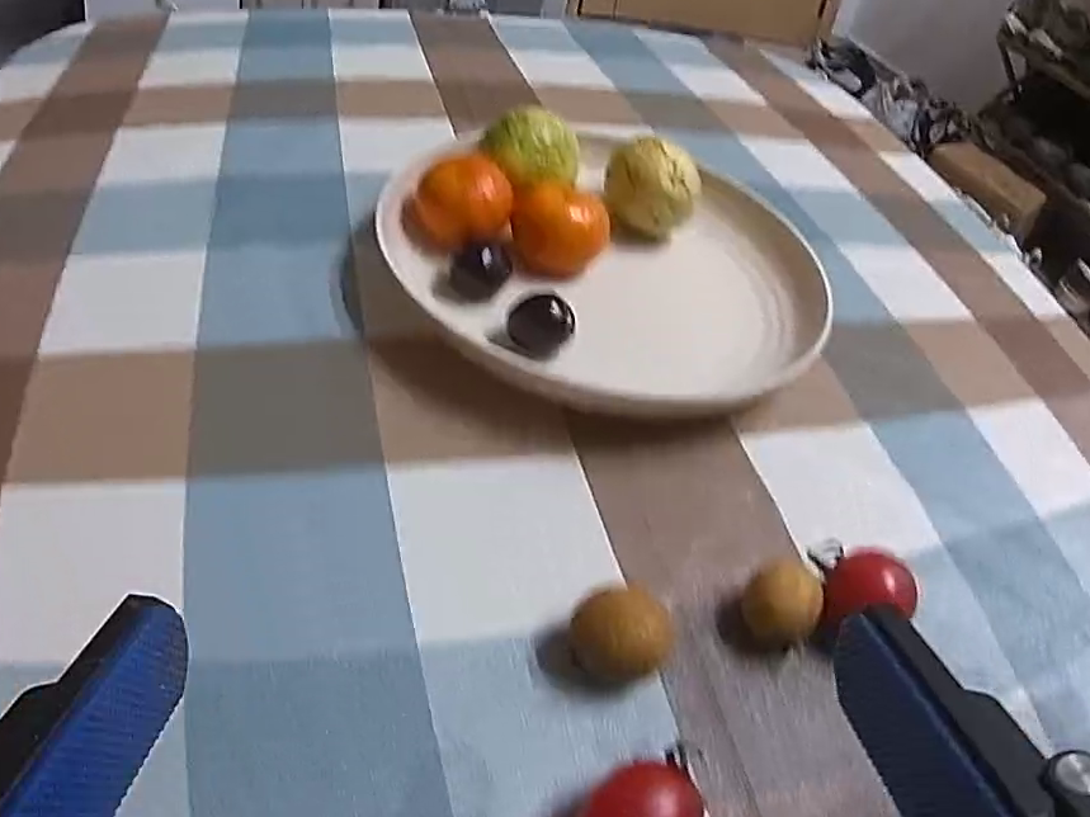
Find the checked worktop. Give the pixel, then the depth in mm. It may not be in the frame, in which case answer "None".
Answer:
column 277, row 472, 292 mm
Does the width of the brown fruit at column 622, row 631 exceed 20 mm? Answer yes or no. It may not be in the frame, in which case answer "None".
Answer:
yes
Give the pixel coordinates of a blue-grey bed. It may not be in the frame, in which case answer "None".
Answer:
None
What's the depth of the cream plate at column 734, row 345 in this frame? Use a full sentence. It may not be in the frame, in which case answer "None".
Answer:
In this image, the depth of the cream plate at column 734, row 345 is roughly 380 mm.
